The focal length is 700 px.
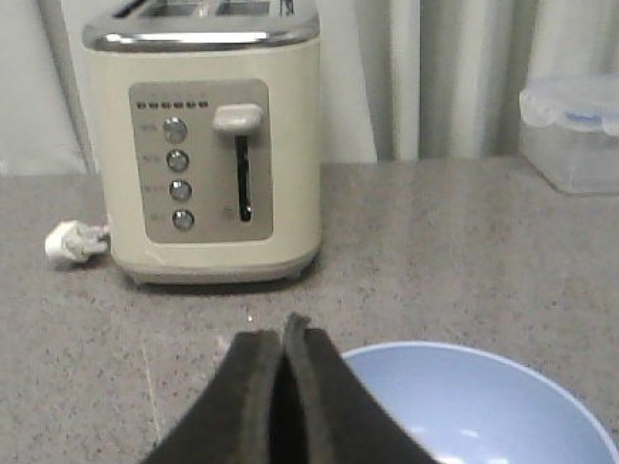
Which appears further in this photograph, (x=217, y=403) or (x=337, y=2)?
(x=337, y=2)

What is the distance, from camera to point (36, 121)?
66.8cm

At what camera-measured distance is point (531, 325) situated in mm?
445

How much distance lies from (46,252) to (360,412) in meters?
0.459

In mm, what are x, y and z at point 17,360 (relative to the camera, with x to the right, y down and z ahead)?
(-176, 78, 418)

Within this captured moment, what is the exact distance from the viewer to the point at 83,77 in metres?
0.643

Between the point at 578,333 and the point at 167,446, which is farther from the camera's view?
the point at 578,333

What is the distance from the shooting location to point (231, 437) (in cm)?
8.2

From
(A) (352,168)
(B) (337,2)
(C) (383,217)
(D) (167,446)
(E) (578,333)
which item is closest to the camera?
(D) (167,446)

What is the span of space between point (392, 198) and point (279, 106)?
229 mm

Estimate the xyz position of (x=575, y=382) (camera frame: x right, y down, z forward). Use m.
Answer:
(0.146, 0.083, 0.396)

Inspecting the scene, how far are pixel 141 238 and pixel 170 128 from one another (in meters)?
0.081

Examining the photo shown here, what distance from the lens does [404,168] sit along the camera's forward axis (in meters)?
0.689

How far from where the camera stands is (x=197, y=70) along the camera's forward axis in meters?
0.402

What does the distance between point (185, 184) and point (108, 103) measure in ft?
0.220

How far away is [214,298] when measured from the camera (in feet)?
1.568

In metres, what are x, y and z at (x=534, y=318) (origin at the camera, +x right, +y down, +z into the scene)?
(0.142, 0.054, 0.453)

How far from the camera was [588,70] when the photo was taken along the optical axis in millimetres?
695

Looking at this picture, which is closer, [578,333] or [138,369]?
[138,369]

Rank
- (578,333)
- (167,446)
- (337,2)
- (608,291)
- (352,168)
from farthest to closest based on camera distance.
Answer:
1. (352,168)
2. (337,2)
3. (608,291)
4. (578,333)
5. (167,446)

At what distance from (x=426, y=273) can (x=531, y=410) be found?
195 mm

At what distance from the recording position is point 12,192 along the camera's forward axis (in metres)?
0.652
